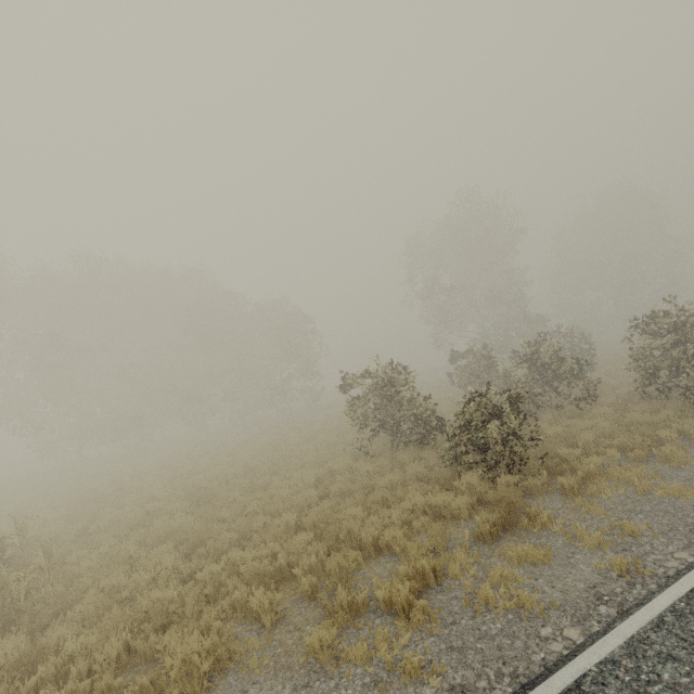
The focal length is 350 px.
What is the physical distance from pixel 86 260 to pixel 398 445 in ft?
95.8

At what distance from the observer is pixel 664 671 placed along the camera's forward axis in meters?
3.29

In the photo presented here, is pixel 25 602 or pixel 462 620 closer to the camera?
pixel 462 620

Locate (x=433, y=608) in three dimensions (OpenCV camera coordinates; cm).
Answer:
(123, 375, 497)

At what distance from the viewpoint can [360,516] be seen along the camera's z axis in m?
8.02

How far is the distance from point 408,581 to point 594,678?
2.29 m

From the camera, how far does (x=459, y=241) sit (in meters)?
32.5

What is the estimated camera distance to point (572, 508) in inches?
271

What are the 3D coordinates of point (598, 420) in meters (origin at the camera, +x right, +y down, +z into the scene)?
(8.26, 2.41, 11.41)

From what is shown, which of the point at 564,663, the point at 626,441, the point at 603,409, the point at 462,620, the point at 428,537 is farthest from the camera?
the point at 603,409

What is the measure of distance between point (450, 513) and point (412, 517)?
33.6 inches

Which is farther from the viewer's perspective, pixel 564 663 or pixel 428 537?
pixel 428 537

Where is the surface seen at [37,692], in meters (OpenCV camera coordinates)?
(-4.55, 5.08, 5.10)

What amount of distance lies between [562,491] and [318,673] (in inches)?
241

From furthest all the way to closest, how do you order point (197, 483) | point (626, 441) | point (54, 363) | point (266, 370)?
point (266, 370) > point (54, 363) > point (197, 483) > point (626, 441)

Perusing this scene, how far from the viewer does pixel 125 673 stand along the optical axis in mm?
5031

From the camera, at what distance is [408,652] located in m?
4.33

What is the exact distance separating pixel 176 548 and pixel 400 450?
715cm

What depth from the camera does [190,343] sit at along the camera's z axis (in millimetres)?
30750

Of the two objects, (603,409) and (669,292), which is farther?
(669,292)

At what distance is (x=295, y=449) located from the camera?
1605cm

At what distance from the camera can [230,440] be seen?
24.0m

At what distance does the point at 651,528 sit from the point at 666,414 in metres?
6.62
